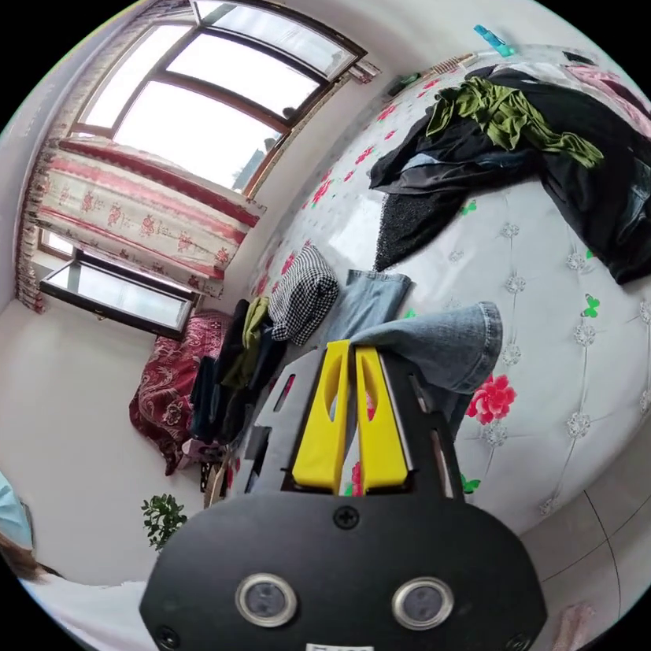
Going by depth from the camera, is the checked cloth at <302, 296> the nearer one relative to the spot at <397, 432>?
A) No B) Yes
A

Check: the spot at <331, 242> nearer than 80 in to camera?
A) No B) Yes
B

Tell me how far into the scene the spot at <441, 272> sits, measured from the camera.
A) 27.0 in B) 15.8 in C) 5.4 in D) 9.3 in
B

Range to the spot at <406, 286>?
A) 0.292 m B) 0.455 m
B

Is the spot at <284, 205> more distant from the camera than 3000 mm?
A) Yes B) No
B

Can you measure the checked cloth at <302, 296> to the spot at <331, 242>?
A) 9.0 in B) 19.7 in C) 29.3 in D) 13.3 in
D

